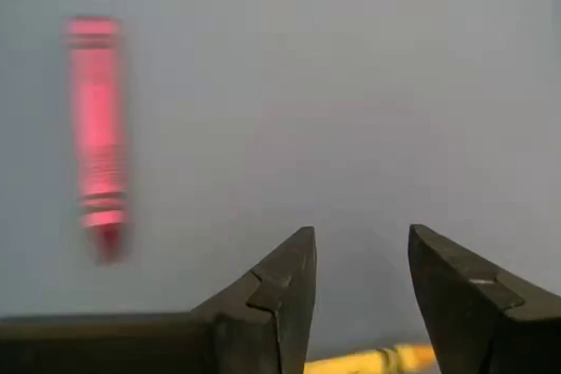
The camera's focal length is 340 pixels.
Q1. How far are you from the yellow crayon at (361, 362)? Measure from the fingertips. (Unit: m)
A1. I'd put it at 0.042 metres.

